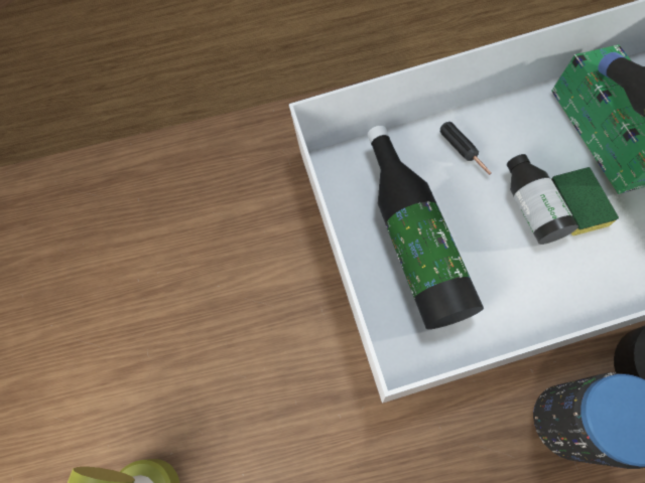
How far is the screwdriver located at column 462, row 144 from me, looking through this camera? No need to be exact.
approximately 684 mm
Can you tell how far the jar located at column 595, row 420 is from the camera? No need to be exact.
approximately 417 mm
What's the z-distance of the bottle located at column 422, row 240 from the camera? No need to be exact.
approximately 573 mm
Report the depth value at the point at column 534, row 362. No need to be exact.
approximately 578 mm
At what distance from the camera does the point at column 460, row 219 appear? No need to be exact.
approximately 660 mm
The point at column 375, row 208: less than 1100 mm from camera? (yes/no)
yes
